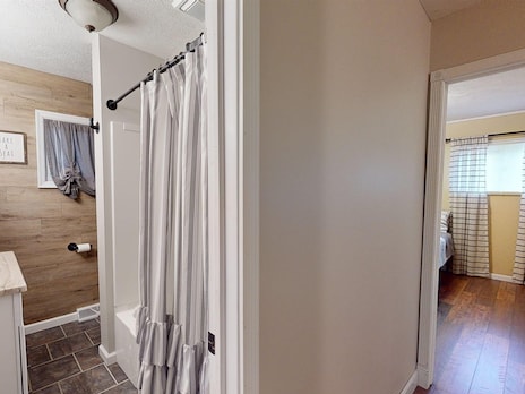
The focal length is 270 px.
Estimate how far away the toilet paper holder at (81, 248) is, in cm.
262.5
